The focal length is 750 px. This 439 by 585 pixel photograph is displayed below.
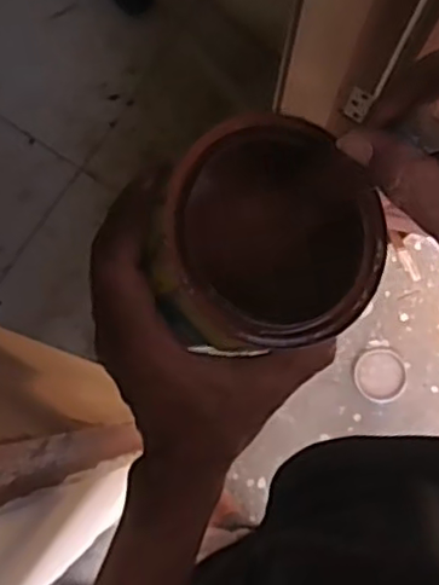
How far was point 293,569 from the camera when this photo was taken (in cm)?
42.8

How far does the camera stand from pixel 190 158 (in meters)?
0.323

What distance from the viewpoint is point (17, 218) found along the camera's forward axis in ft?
4.884

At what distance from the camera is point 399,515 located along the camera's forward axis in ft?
1.466

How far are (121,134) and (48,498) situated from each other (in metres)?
1.251

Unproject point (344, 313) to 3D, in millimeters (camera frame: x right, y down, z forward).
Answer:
(56, 9, 338)

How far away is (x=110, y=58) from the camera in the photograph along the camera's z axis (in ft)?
5.044

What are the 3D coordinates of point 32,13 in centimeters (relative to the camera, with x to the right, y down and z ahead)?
(-40.0, -59.5, 155.2)

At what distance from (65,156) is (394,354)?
0.761 m

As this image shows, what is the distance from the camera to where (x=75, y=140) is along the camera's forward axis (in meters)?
1.526

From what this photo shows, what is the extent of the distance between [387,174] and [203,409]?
0.524 ft

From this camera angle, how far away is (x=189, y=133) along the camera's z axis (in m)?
1.577

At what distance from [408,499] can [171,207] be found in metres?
0.250

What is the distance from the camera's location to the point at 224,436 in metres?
0.373

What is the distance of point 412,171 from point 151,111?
4.479ft

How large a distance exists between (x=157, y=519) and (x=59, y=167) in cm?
122.6

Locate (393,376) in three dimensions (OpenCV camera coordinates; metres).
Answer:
(0.307, 0.146, 1.336)

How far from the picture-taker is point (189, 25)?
1.541 metres
